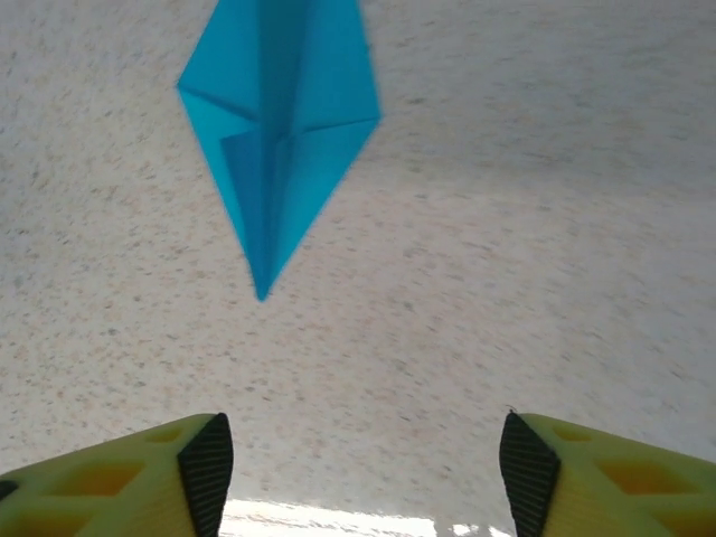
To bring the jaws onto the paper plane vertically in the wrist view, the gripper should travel 1.2 inches up.
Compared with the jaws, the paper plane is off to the left.
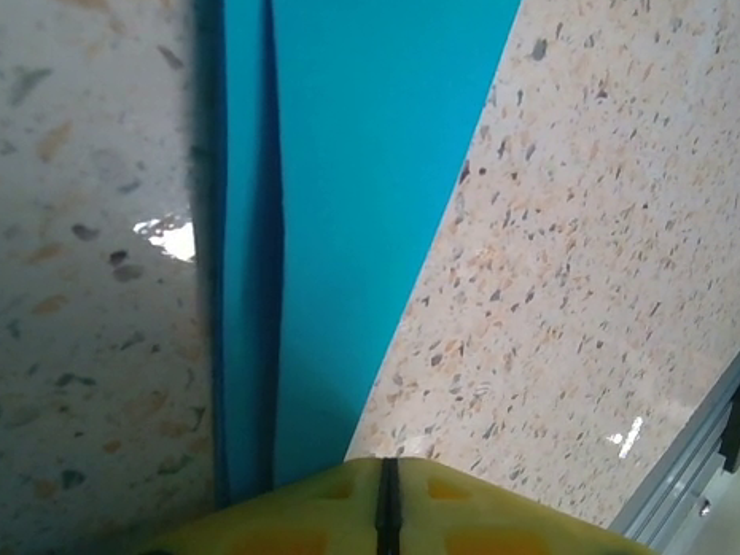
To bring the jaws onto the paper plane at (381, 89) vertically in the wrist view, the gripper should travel 2.3 inches up.
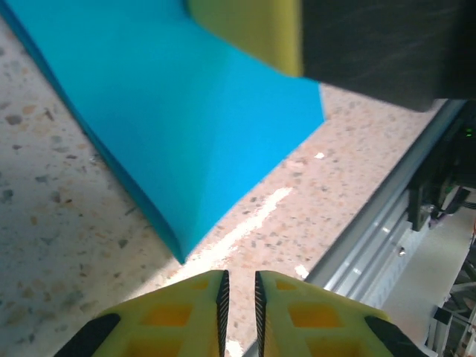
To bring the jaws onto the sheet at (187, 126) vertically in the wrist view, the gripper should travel 1.8 inches up.
